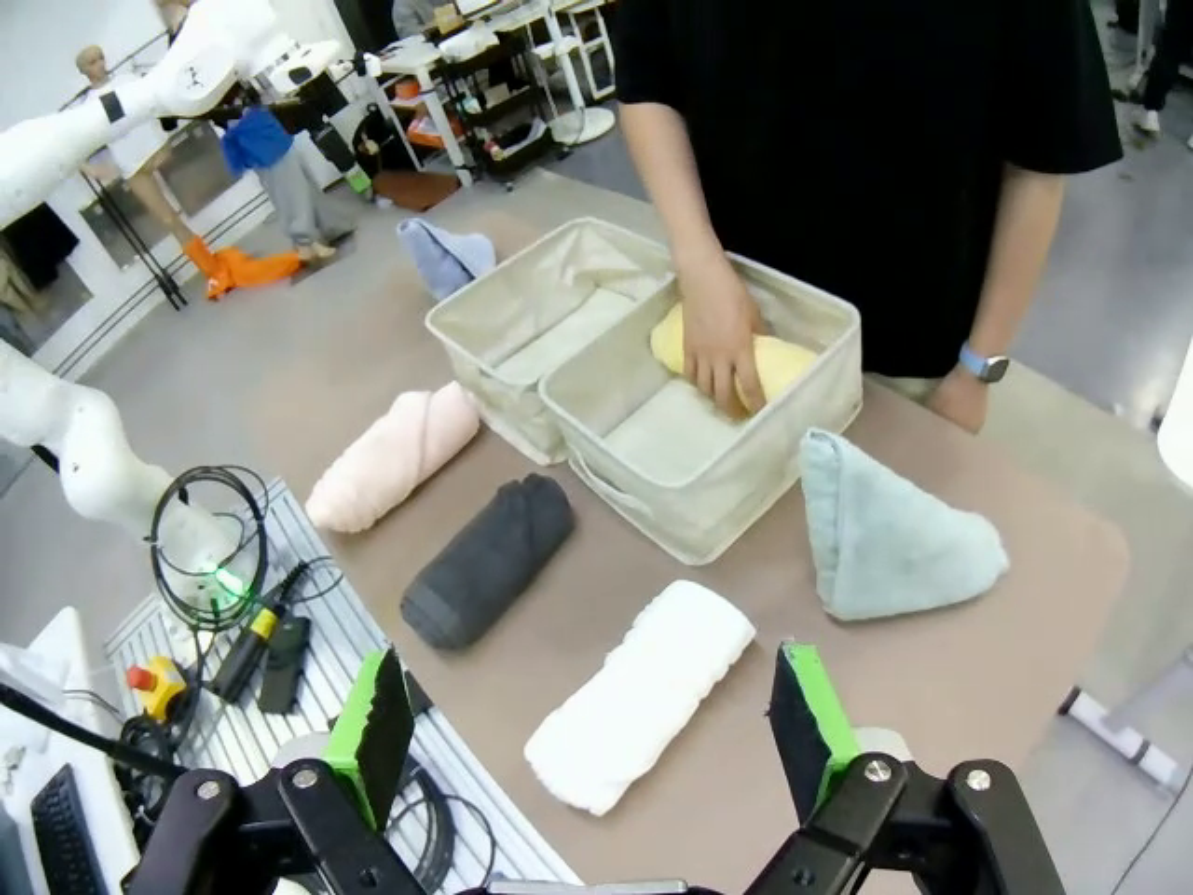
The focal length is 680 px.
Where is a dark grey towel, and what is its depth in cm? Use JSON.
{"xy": [498, 550], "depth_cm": 65.8}
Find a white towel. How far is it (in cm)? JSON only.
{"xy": [610, 731], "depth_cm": 51.5}
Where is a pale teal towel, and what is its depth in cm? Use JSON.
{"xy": [897, 550], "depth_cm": 51.4}
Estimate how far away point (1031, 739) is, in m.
0.47
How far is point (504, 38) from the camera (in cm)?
269.0
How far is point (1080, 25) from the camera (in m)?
0.39
